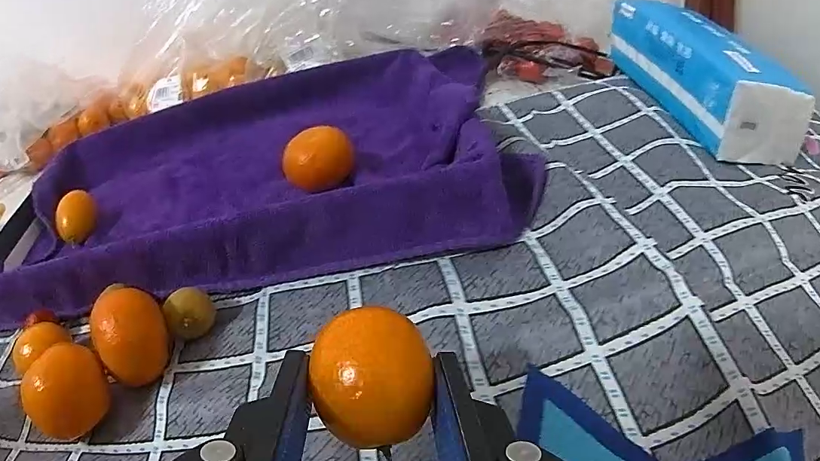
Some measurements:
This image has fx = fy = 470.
Query: Determine whether the orange at x=371, y=364 is narrower than 0.6 inches. True or false?
Result: false
Query: Give the 3D distance separating the blue tissue pack at x=728, y=93 and the purple towel at x=188, y=184. (Unit: inches) Tell me briefly.
Result: About 13.8 inches, straight-line.
